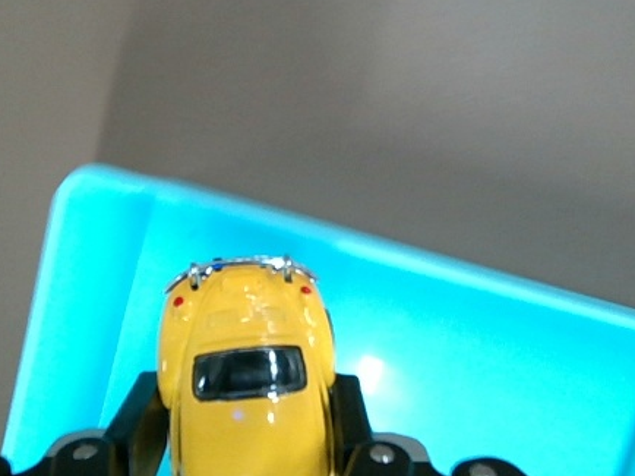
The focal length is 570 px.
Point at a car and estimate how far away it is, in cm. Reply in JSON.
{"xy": [245, 374], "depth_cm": 12.9}
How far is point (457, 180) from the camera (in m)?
0.301
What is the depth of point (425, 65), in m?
0.297
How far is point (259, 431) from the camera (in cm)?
12.6
